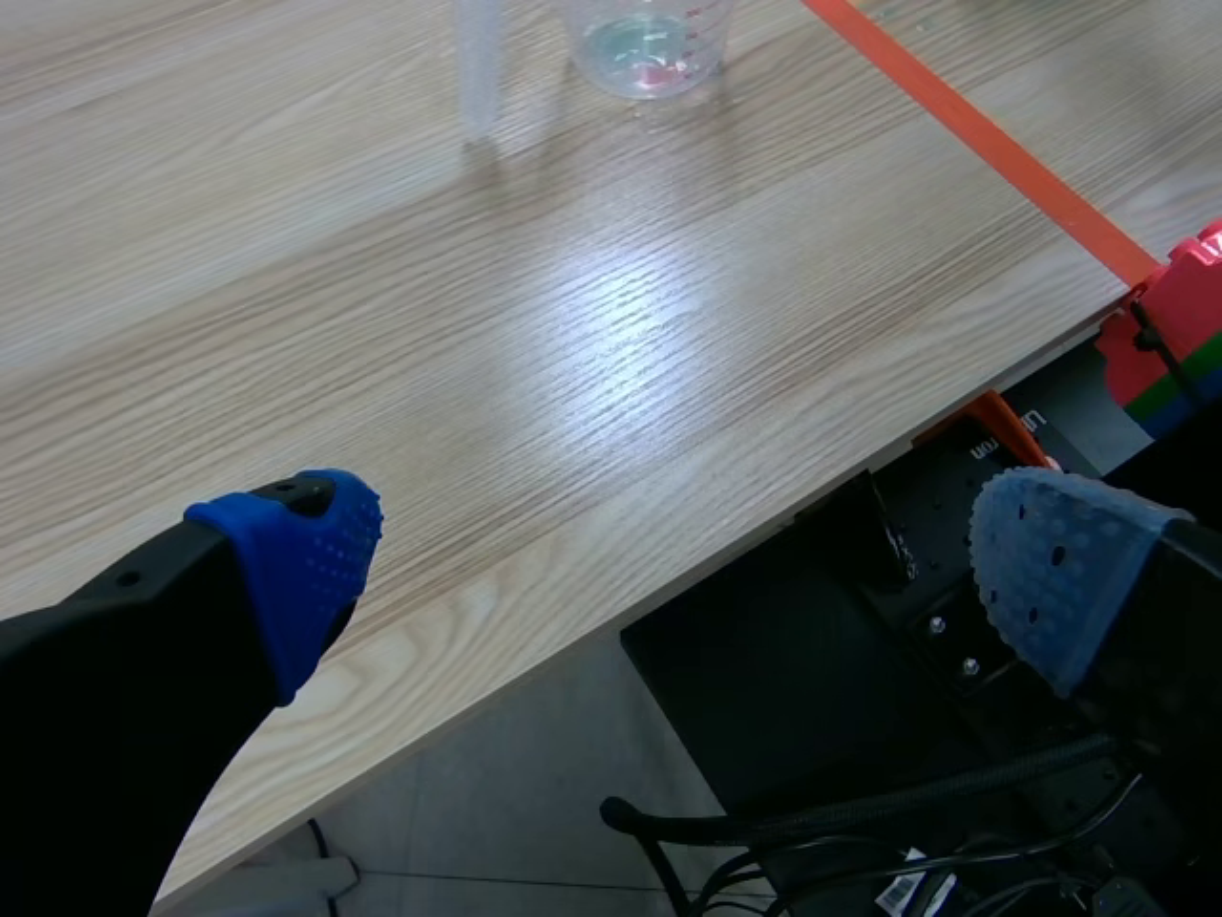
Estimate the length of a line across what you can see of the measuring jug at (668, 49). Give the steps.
Actual size ~ 6.8 cm
Edge pixels: (571, 49), (722, 49)
Apparent size = 722 - 571 = 151 px
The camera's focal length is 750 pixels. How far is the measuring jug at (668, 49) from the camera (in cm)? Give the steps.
Distance = focal length * actual size / apparent size = 750 * 6.8 / 151 = 33.8 cm
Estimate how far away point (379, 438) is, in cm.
27.8
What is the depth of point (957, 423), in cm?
52.5
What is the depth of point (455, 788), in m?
0.892
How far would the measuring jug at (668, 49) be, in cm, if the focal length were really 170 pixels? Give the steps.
Distance = focal length * actual size / apparent size = 170 * 6.8 / 151 = 7.7 cm
